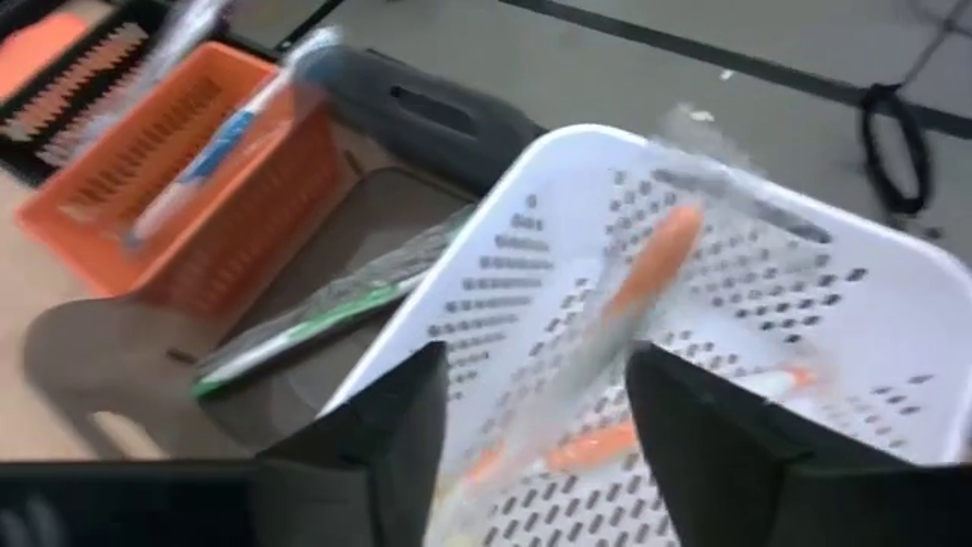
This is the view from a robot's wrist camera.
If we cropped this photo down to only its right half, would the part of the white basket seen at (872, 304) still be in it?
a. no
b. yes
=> b
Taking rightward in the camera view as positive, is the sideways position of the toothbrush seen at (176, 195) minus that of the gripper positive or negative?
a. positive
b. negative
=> b
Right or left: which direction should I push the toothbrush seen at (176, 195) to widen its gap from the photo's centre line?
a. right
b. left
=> b
